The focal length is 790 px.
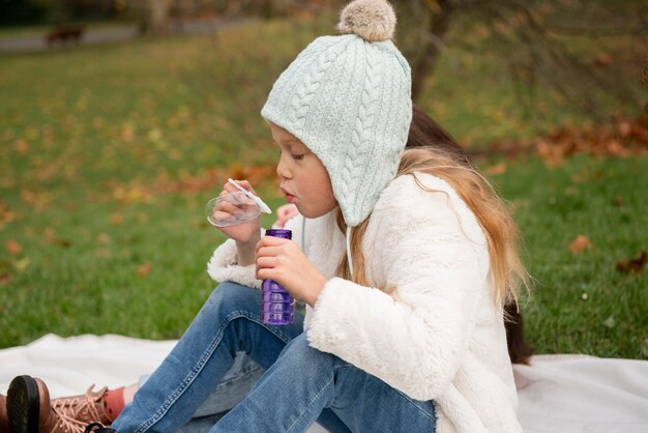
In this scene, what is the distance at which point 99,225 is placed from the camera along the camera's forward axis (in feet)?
22.2

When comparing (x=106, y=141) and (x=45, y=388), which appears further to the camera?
(x=106, y=141)

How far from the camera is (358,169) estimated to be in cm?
212

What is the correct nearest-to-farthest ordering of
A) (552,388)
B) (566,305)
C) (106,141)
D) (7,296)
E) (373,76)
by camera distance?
(373,76)
(552,388)
(566,305)
(7,296)
(106,141)

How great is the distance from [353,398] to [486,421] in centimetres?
34

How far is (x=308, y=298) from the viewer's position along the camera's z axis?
196 centimetres

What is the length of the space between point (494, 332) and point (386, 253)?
0.38m

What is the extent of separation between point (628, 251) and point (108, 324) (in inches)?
102

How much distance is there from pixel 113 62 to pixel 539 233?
51.2 ft

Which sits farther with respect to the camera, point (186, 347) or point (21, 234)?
point (21, 234)

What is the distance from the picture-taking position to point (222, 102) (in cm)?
1234

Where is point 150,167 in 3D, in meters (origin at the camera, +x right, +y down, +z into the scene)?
(-2.21, -0.63, 10.06)

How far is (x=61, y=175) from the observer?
32.2 ft

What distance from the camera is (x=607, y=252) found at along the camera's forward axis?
12.9 feet

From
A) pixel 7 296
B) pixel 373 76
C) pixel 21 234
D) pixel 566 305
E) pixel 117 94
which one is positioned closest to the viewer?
pixel 373 76

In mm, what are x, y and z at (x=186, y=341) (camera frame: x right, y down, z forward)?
(-410, 372, 2357)

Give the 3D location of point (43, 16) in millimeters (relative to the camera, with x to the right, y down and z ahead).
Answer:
(-10927, -7816, 30812)

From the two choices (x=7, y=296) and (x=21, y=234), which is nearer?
(x=7, y=296)

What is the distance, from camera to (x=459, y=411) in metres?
1.95

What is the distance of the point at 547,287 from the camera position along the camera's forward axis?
11.9ft

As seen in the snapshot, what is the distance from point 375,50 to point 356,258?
0.56 m

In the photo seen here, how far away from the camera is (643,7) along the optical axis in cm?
679

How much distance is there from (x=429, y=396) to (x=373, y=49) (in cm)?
92
